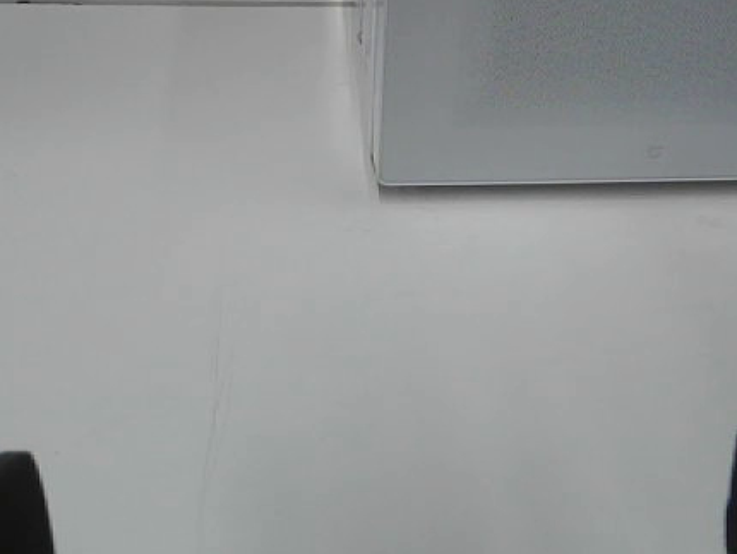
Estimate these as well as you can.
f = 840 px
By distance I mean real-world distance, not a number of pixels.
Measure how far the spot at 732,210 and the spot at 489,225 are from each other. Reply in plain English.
approx 6.2 in
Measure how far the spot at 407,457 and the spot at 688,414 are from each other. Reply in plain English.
approx 5.8 in
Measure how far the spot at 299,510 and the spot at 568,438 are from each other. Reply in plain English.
approx 5.4 in
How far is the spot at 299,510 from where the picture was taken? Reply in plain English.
Estimated at 15.5 in.
